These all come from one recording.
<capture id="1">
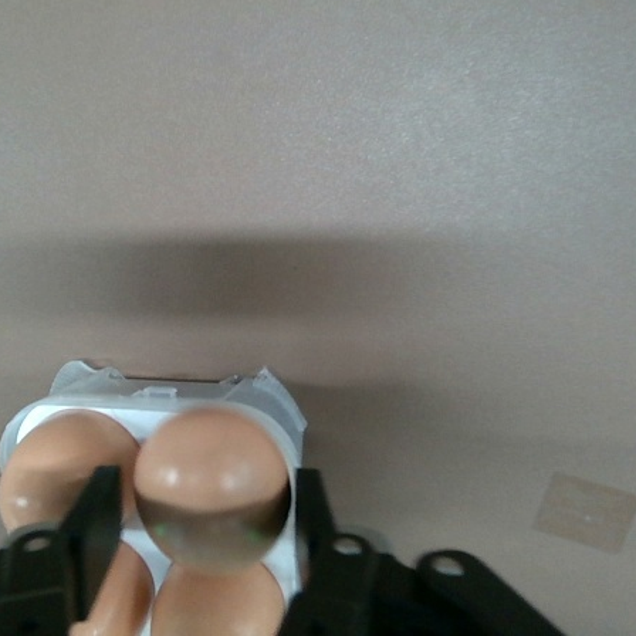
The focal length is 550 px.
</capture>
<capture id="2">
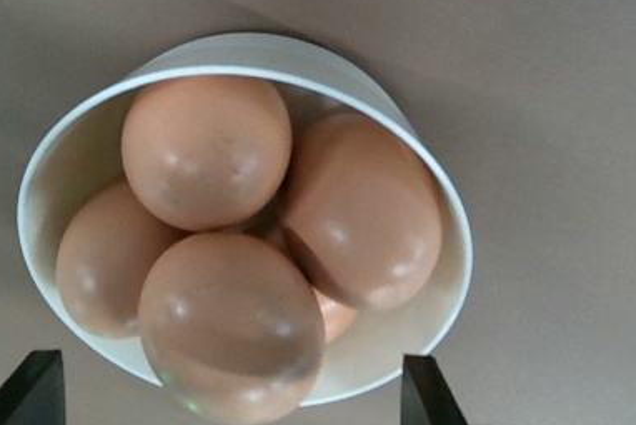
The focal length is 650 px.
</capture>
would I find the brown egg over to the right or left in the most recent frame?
left

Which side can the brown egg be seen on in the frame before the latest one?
left

